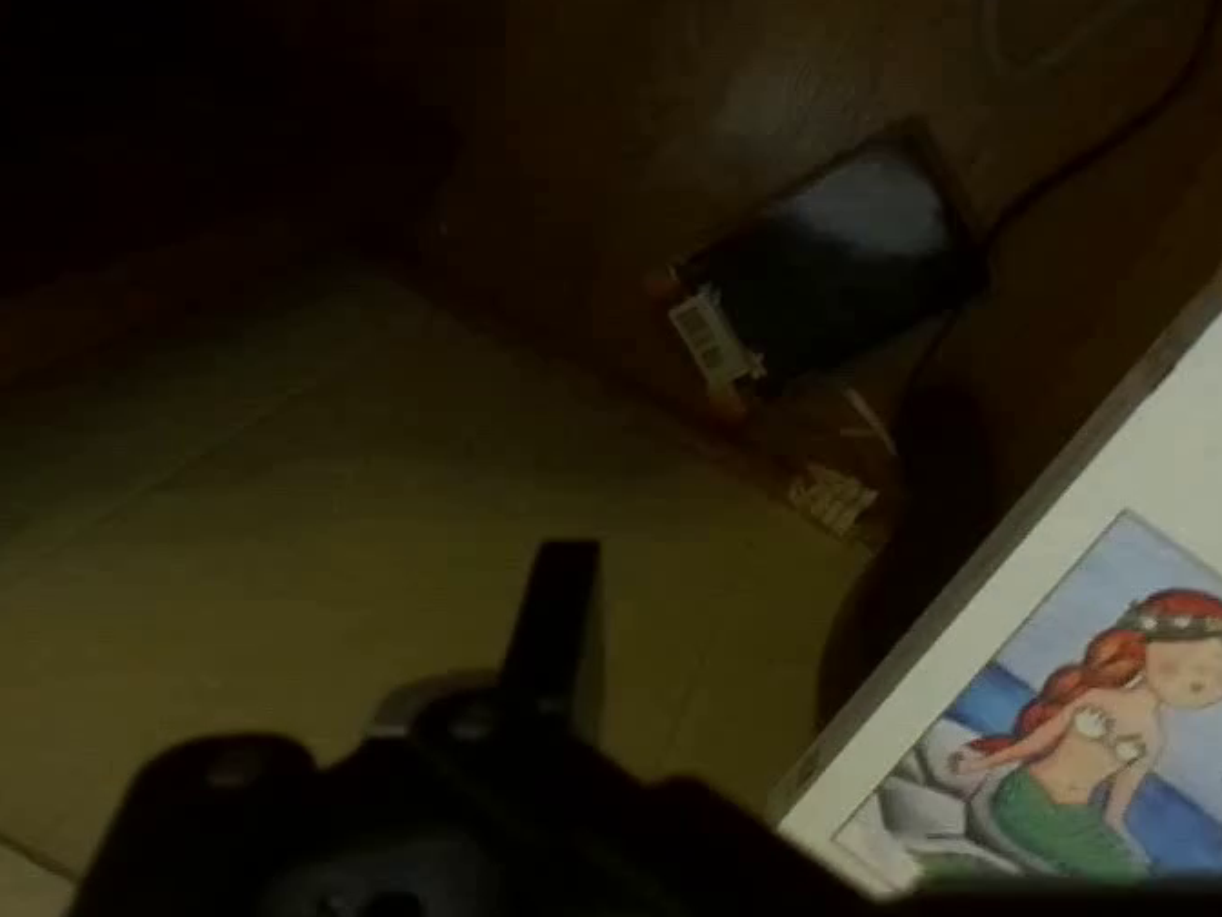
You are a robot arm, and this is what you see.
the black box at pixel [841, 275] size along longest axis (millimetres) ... 191
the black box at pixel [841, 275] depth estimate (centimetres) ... 82.1
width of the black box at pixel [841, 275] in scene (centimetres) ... 11.1
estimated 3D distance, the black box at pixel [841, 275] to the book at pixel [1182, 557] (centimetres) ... 55.0
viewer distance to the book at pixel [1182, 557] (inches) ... 11.2
